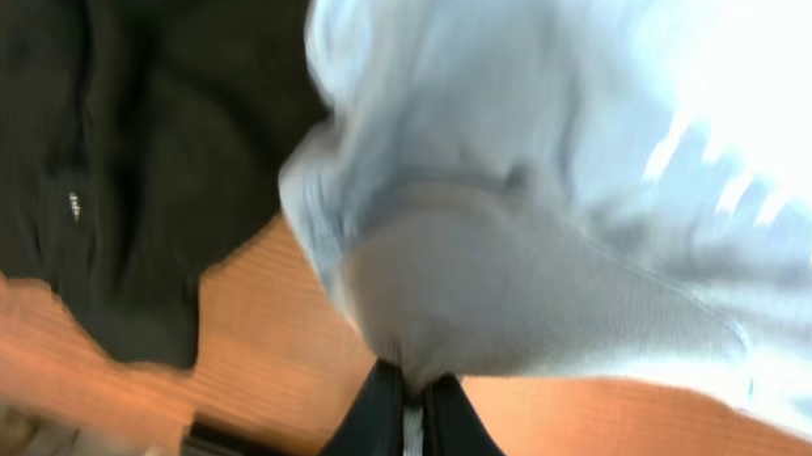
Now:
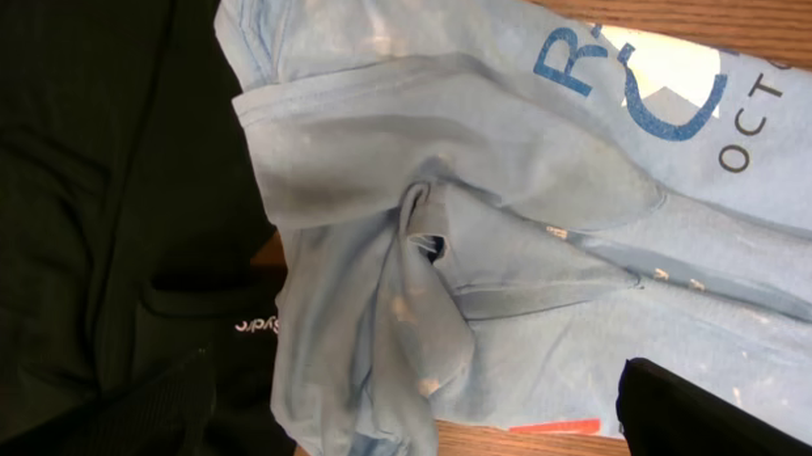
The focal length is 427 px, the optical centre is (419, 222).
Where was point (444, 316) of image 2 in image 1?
out of view
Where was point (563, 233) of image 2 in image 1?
out of view
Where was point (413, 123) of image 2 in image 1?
out of view
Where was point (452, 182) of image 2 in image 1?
out of view
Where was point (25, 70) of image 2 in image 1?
out of view
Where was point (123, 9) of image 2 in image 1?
out of view
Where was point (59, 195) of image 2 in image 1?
out of view
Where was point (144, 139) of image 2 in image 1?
out of view
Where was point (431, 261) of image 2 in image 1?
out of view
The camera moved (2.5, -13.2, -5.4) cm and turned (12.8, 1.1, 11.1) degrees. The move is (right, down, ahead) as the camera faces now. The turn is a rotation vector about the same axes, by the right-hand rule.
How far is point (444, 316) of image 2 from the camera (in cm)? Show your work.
In image 1: out of view, so can't triangulate
Depth by eye ≈ 22.6 cm
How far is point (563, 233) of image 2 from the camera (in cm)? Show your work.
In image 1: out of view, so can't triangulate
Depth by eye ≈ 23.3 cm
